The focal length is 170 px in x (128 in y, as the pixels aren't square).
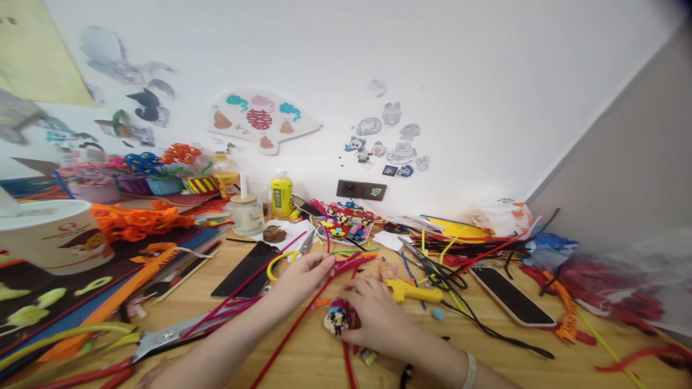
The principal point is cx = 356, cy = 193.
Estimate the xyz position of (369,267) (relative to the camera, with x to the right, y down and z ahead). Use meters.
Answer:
(0.031, 0.228, 0.397)

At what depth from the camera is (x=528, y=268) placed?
18.33 inches

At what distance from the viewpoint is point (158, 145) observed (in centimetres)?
53.3

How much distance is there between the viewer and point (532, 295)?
0.38m

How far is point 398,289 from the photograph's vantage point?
331 millimetres

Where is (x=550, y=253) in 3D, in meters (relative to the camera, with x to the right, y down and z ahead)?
(0.490, 0.202, 0.434)

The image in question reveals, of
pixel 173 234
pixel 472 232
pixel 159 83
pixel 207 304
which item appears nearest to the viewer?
pixel 207 304

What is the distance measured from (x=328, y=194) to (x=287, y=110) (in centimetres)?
35.6

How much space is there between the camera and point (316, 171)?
1.912ft

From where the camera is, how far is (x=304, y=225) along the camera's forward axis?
507 mm

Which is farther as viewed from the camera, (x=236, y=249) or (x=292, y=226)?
(x=292, y=226)

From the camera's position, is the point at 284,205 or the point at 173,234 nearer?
the point at 173,234

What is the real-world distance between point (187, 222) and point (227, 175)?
22.9cm

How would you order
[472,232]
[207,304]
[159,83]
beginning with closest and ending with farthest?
[207,304], [159,83], [472,232]

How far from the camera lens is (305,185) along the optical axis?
0.61 meters

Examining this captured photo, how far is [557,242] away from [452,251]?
274mm

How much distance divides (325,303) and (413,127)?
1.954 ft

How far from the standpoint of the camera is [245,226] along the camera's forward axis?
0.44m

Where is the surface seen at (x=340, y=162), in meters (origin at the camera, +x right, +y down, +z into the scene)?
(-0.051, -0.137, 0.562)

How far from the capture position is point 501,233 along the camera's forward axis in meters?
0.55

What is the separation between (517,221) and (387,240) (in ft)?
1.47

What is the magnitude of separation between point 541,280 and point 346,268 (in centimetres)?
48.4

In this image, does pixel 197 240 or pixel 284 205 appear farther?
pixel 284 205
